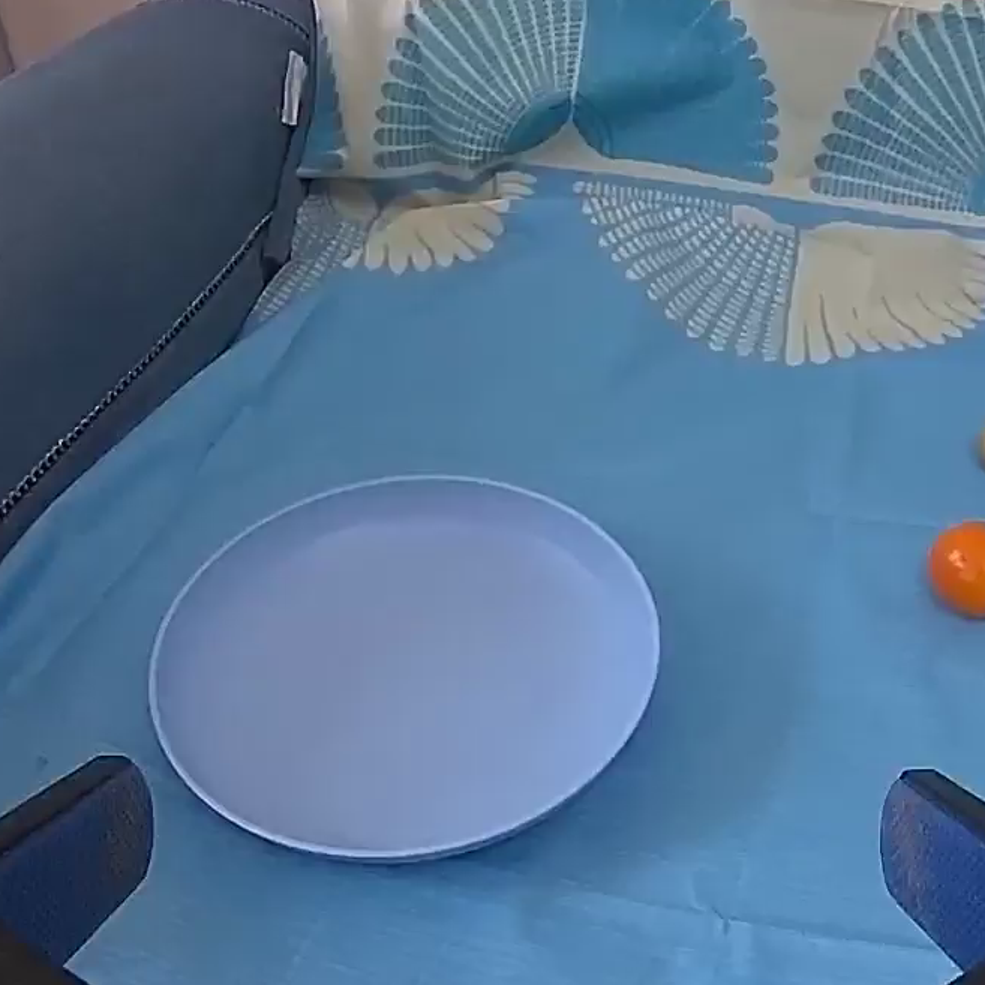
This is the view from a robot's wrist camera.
Horizontally in the photo, is the path from the orange located at (967, 562) to the round pale-blue plastic plate located at (401, 670) to the right or to the left?
a. left
b. right
a
Considering the gripper fingers open to 40 cm, is the round pale-blue plastic plate located at (401, 670) too wide to fit between them?
a. No
b. Yes
a
